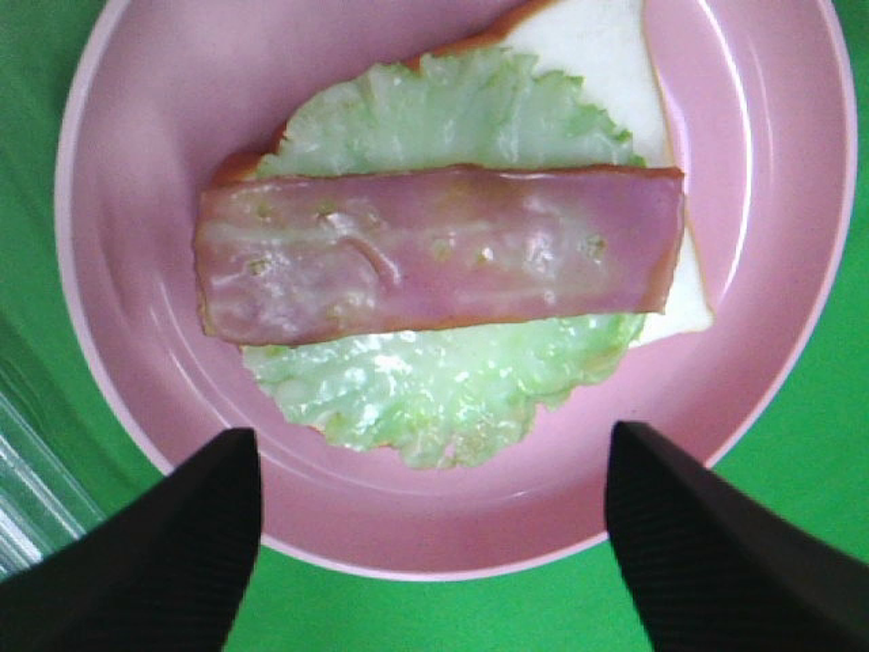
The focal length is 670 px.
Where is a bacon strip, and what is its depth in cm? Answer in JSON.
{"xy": [308, 258], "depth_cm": 16.3}
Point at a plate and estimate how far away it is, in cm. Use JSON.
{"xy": [182, 84], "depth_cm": 16.1}
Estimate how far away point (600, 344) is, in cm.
19.8
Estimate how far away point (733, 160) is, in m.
0.202
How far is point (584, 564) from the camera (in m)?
0.259
